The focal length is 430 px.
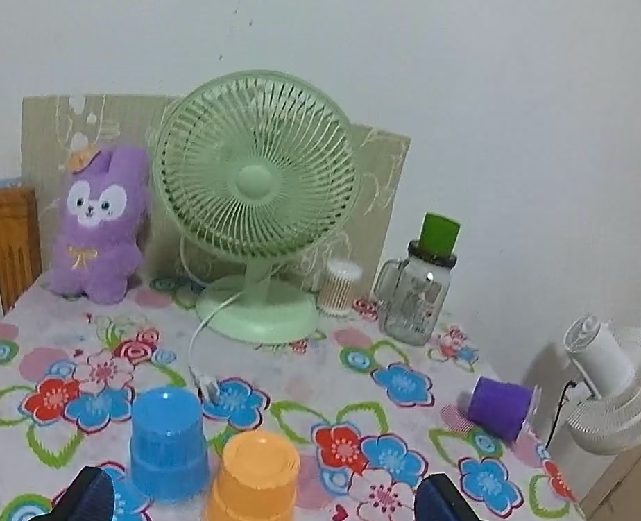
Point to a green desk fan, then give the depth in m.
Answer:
[257,198], 0.427 m

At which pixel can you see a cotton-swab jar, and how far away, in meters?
(340,286), 0.640 meters

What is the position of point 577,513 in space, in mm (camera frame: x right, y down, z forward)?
(307, 257, 357)

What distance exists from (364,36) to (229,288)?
0.43m

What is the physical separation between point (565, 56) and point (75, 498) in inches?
34.61

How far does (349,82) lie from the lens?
1.999 feet

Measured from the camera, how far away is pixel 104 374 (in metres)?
0.41

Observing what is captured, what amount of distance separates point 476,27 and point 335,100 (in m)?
0.28

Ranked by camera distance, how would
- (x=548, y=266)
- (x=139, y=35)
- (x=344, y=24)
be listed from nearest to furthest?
(x=139, y=35) → (x=344, y=24) → (x=548, y=266)

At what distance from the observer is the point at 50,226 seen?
0.59 m

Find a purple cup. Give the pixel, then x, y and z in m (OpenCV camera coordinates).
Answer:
(499,408), at (0.213, 0.159, 0.444)

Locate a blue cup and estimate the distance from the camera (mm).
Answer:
[168, 445], 261 mm

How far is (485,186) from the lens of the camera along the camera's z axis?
708 mm

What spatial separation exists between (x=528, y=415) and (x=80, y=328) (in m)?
0.56

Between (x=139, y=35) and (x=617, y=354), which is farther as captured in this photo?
(x=617, y=354)

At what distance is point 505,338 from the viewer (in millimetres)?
842

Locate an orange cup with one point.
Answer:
[254,491]

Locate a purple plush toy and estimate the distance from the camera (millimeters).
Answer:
[100, 223], 520 millimeters

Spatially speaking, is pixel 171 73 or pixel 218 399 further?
pixel 171 73

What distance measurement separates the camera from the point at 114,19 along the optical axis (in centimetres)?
50.4

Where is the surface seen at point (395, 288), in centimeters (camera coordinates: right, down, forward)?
(10.9, 3.8, 61.4)

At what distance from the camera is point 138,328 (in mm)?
507

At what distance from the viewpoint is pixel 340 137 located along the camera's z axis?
430 millimetres
